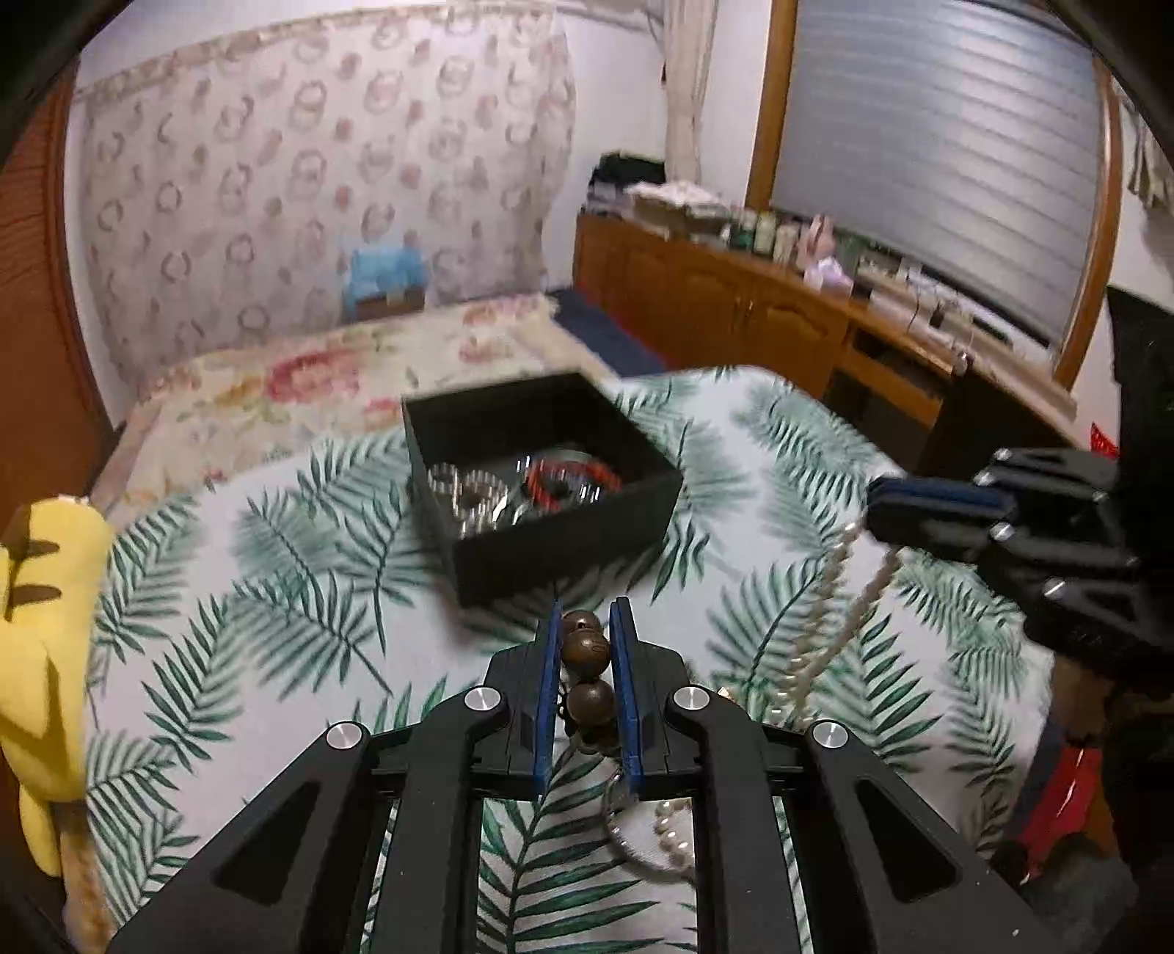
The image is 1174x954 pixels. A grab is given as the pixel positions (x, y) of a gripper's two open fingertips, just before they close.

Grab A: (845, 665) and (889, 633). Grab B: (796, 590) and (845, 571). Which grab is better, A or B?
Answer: B

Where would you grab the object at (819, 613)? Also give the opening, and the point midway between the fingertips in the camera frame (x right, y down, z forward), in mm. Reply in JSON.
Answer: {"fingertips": [[850, 567], [852, 641]], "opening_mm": 39, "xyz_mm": [105, 40, 153]}

